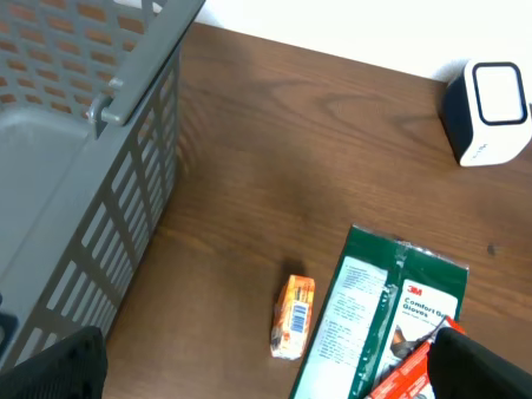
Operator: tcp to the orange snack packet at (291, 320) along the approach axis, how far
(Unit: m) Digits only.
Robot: 0.210
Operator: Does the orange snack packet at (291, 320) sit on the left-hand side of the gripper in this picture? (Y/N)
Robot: N
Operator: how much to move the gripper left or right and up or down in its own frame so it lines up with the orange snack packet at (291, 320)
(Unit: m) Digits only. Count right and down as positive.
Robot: (0.027, 0.178)
